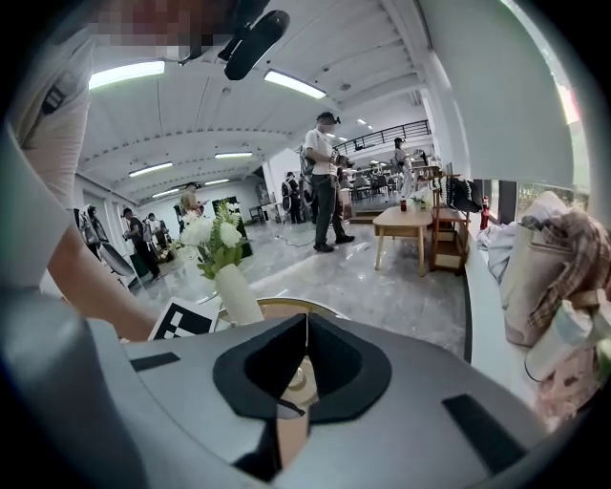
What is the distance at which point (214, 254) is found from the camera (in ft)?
0.860

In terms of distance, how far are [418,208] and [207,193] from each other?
19.601 feet

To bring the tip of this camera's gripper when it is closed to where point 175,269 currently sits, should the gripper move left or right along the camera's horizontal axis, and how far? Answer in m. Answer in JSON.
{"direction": "left", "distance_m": 3.089}

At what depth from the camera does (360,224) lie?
2858 mm

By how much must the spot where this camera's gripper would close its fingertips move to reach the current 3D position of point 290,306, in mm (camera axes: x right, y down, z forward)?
(-52, 159, 339)

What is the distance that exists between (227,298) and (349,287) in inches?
41.26

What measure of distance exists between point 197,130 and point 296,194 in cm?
299.9

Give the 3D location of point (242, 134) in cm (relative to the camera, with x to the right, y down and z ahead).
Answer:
(-173.8, -278.9, 304.7)

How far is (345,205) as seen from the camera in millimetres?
3541

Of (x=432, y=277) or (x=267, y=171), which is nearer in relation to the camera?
(x=432, y=277)

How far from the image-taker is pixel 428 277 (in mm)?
968

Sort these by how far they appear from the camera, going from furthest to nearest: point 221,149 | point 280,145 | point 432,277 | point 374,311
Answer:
point 280,145 → point 221,149 → point 432,277 → point 374,311

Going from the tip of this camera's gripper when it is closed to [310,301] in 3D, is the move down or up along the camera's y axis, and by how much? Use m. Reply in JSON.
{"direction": "down", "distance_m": 0.132}

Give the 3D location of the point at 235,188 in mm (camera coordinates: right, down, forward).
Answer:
(-2668, -1914, 4737)

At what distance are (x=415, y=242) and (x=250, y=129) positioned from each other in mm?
4333

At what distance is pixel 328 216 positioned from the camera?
1.797 m

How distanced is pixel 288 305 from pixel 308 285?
0.873 meters

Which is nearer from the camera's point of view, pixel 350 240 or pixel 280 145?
pixel 350 240

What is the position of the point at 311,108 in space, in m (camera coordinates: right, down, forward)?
(0.067, -3.119, 2.671)

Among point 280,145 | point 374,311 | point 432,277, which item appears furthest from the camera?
point 280,145

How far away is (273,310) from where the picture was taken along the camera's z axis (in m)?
0.448

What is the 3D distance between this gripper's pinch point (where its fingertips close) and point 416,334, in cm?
88.9

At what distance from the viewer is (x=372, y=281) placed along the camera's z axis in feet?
3.750

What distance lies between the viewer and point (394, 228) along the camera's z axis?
1.043 m

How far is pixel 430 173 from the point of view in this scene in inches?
87.99

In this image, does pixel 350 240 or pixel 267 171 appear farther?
pixel 267 171

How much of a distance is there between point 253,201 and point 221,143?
2.237 meters
